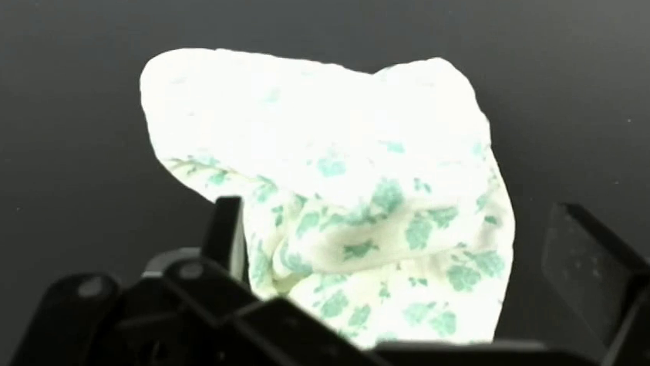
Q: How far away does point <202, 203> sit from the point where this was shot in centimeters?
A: About 29.5 cm
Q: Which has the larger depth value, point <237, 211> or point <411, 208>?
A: Point <411, 208>
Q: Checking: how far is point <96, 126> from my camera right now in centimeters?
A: About 28.9 cm
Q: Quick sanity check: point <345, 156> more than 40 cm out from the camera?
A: No
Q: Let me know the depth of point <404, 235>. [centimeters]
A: About 22.1 cm
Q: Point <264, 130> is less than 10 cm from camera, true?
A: No
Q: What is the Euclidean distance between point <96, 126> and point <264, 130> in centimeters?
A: About 11.8 cm
